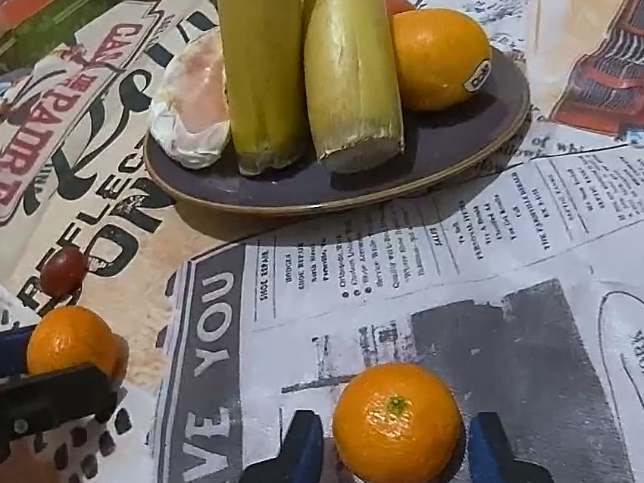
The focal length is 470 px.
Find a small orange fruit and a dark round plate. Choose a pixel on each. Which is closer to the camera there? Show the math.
Small orange fruit: at (395, 414), depth ≈ 11.2 cm
Dark round plate: at (453, 140), depth ≈ 18.4 cm
Depths: 11.2 < 18.4
Closer: small orange fruit
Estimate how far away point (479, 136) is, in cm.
17.9
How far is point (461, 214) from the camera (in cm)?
17.5
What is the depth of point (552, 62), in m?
0.222
